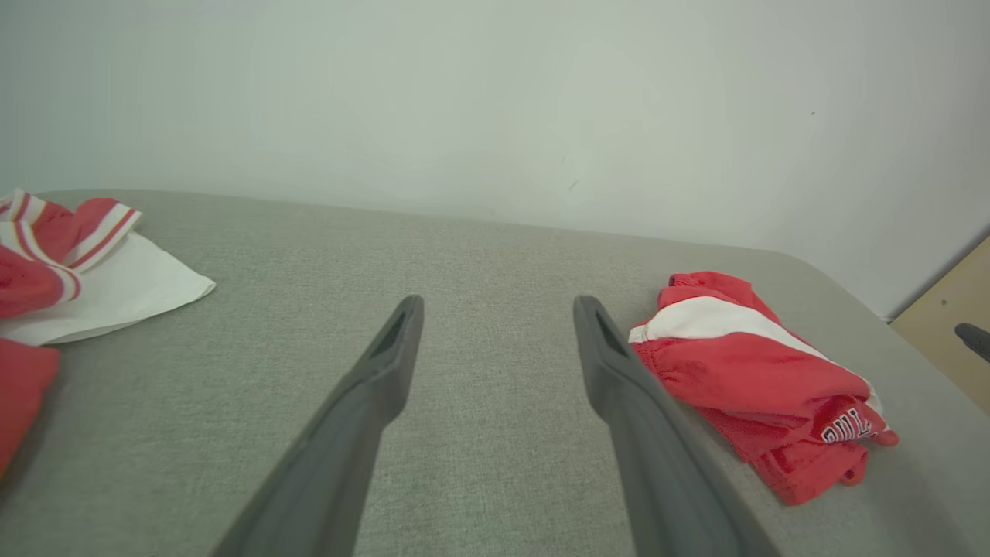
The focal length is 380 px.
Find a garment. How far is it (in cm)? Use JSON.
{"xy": [789, 404], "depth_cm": 21.6}
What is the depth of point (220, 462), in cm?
17.4
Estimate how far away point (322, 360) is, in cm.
22.8
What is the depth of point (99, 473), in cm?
15.8
